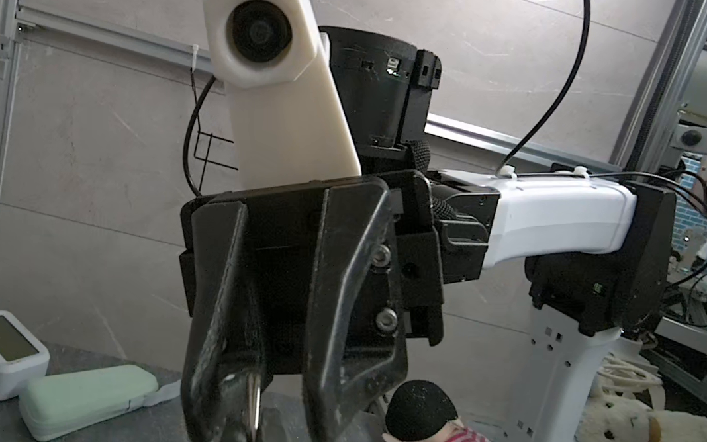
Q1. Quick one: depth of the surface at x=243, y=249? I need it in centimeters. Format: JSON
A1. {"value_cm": 14.8}

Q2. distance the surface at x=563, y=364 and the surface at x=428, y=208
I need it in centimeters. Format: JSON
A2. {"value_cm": 37.4}

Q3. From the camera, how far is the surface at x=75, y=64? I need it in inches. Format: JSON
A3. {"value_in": 23.5}

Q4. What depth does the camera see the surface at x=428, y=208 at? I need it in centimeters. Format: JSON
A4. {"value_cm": 19.0}

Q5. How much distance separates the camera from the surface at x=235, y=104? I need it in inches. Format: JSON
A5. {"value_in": 6.7}

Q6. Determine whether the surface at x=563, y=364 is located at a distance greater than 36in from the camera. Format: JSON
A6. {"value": false}

